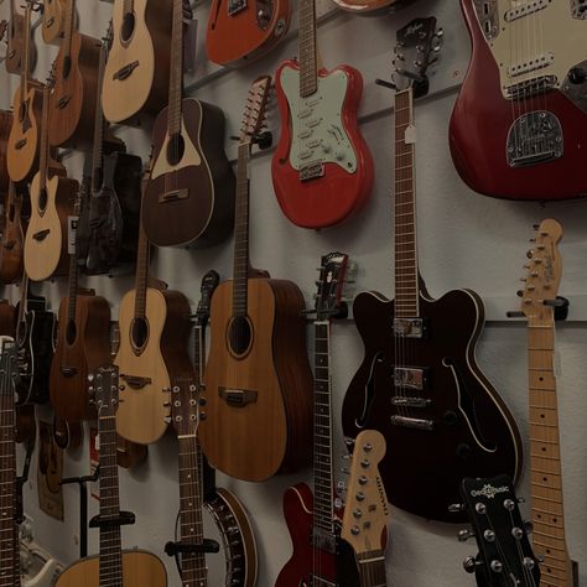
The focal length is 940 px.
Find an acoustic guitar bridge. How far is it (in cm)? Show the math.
Location: (237, 396)
Endpoints: (218, 394), (255, 399)
Apparent span = sqrt((255 - 218)**2 + (399 - 394)**2) = 37 px
True span ~ 9.5 cm
Depth = focal length * true span / apparent span = 940 * 9.5 / 37 = 241.4 cm
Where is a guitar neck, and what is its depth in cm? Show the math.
Location: (545, 453)
Endpoints: (538, 320), (557, 582)
Apparent span = sqrt((557 - 538)**2 + (582 - 320)**2) = 263 px
True span ~ 49.8 cm
Depth = focal length * true span / apparent span = 940 * 49.8 / 263 = 178.0 cm
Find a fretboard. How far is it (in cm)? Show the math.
Location: (405, 208)
Endpoints: (403, 92), (405, 315)
Apparent span = sqrt((405 - 403)**2 + (315 - 92)**2) = 223 px
True span ~ 49.4 cm
Depth = focal length * true span / apparent span = 940 * 49.4 / 223 = 208.2 cm
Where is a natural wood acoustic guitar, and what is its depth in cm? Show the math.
Location: (254, 352)
Endpoints: (250, 88), (258, 478)
Apparent span = sqrt((258 - 250)**2 + (478 - 88)**2) = 390 px
True span ~ 98.2 cm
Depth = focal length * true span / apparent span = 940 * 98.2 / 390 = 236.7 cm
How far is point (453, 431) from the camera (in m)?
1.95
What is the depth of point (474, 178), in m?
1.95
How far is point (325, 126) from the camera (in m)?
2.25
